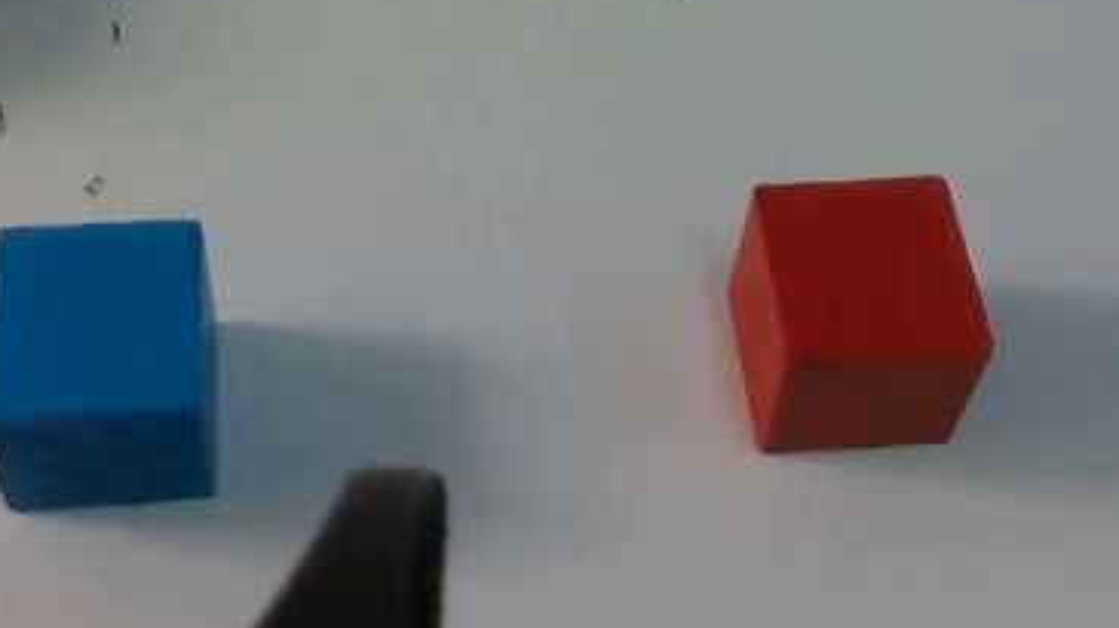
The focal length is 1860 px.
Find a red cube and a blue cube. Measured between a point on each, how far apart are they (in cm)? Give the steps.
Red cube: at (859, 310), depth ≈ 43.1 cm
Blue cube: at (99, 359), depth ≈ 41.7 cm
Gap across the image ≈ 17.2 cm
Depth gap = 43.1 − 41.7 = 1.4 cm
Distance = √(gap across the image² + depth gap²) = √(17.2² + 1.4²) = 17.3 cm
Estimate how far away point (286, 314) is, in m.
0.482
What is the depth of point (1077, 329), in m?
0.489
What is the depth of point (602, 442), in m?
0.464
